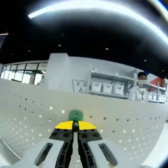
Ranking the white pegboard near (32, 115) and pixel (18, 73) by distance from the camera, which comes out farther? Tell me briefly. pixel (18, 73)
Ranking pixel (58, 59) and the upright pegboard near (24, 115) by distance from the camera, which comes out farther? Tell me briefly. pixel (58, 59)
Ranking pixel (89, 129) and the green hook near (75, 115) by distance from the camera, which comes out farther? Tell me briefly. the green hook near (75, 115)
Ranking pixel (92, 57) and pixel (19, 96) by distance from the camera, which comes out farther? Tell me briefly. pixel (92, 57)
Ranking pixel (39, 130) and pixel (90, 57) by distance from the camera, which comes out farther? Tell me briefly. pixel (90, 57)
